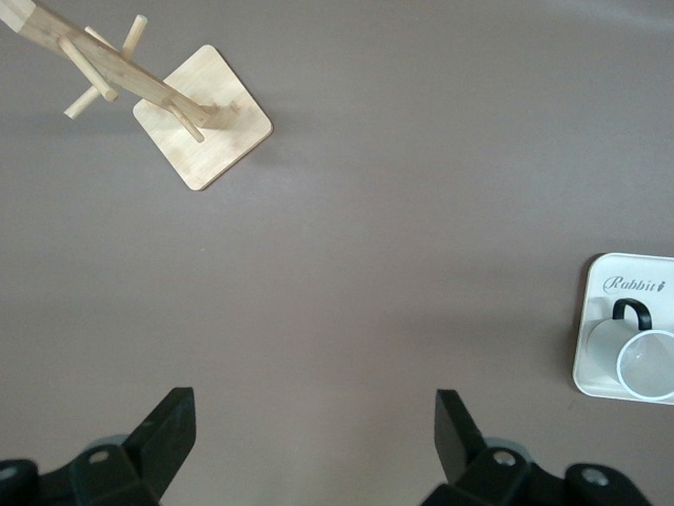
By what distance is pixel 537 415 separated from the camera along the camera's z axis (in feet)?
2.08

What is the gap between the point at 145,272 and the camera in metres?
0.65

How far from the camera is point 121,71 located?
0.39 meters

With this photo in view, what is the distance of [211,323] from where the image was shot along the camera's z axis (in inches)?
25.75

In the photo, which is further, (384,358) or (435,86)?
(384,358)

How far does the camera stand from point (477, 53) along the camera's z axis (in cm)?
58.8

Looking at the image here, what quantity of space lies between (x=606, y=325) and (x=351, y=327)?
0.38 meters

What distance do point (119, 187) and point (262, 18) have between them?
0.34m

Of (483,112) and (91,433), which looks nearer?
(483,112)

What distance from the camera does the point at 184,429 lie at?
0.468 feet

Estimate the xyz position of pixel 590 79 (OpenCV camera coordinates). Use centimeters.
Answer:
(35.9, -25.5, 58.1)

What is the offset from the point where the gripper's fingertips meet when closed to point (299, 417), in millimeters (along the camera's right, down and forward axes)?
(-56, 198, 496)

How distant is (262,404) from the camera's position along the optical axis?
0.66 metres

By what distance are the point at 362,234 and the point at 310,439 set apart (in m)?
0.34

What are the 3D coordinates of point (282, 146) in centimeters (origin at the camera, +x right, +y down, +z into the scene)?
(-8.7, -16.9, 61.9)

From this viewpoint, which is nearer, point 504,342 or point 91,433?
point 504,342

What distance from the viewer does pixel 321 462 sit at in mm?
665

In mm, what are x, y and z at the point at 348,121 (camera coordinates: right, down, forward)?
(12, -203, 610)

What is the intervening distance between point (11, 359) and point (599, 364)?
93.9 centimetres

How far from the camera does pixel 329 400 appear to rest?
2.145ft

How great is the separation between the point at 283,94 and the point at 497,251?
1.310 ft

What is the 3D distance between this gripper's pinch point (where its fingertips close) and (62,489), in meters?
0.09

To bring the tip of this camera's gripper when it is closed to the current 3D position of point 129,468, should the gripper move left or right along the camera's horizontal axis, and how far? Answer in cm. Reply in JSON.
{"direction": "left", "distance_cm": 4.2}

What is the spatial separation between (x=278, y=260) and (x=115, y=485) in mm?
549

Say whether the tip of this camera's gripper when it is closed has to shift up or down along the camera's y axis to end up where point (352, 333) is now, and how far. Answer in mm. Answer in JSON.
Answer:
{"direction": "down", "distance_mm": 57}
